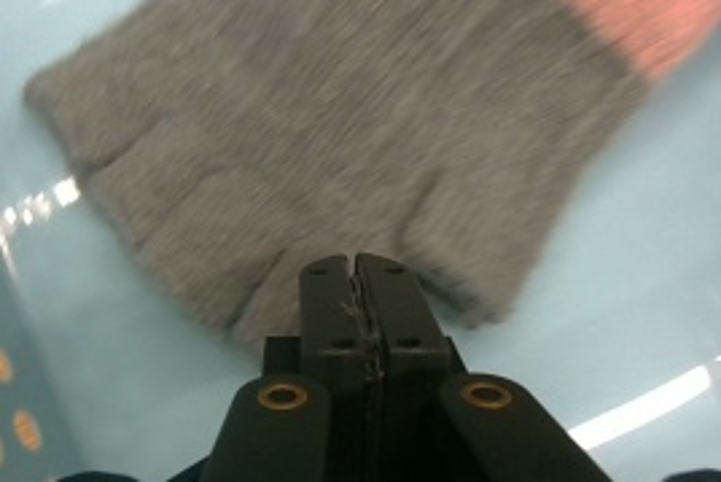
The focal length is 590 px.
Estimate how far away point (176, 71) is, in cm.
14.4
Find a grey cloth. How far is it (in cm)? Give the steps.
Pixel: (289, 127)
Edge pixels: (76, 169), (579, 169)
Apparent size = 579 - 76 = 503 px
True size ≈ 12.4 cm
Depth = focal length × true size / apparent size = 590 × 12.4 / 503 = 14.5 cm
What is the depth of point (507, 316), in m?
0.145
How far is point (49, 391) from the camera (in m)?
0.139
